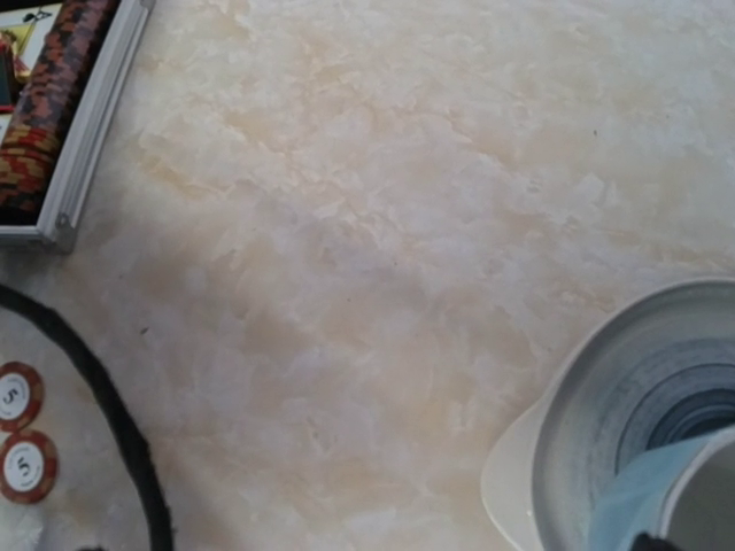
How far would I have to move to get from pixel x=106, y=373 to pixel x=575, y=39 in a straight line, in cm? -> About 33.7cm
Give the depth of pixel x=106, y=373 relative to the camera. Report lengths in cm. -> About 29.6cm
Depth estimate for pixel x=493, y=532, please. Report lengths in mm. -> About 249mm
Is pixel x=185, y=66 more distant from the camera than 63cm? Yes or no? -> No
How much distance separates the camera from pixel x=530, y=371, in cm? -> About 27.2cm
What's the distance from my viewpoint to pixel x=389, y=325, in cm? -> About 28.8cm
